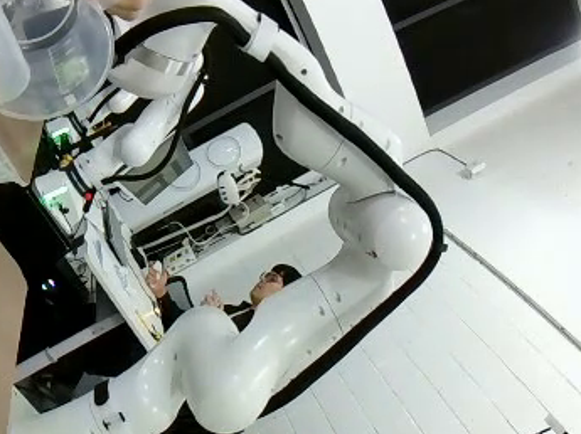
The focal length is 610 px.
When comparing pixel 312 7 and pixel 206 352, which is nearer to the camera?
pixel 206 352

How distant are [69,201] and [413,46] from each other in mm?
3442

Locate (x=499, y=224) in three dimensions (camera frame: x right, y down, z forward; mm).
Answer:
(1270, 20, 3580)

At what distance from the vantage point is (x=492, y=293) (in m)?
3.14

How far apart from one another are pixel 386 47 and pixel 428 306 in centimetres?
216.9

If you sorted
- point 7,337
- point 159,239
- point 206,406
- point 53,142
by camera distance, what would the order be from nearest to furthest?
point 7,337 → point 206,406 → point 53,142 → point 159,239

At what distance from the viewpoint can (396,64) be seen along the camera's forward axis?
4.63 metres

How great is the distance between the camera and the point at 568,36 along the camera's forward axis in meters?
4.91

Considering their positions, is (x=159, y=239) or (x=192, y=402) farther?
(x=159, y=239)

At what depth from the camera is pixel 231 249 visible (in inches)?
189.32

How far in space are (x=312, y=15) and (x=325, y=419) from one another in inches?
110.73

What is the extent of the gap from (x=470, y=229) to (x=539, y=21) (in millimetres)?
2318

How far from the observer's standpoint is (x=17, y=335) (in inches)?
30.02

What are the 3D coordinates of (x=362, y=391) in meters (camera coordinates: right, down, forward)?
(0.380, 0.873, 3.003)

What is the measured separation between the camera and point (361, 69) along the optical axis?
4.58 metres

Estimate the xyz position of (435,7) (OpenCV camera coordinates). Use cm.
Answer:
(114.1, -163.7, 449.7)

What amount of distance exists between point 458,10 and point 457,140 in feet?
3.40

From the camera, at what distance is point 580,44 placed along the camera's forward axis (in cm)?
491.4

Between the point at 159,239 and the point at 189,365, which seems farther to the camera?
the point at 159,239

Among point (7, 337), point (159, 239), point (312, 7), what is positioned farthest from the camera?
point (159, 239)

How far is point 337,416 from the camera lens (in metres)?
2.93

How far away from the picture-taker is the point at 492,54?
481.3 cm

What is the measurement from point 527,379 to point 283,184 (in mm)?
2810
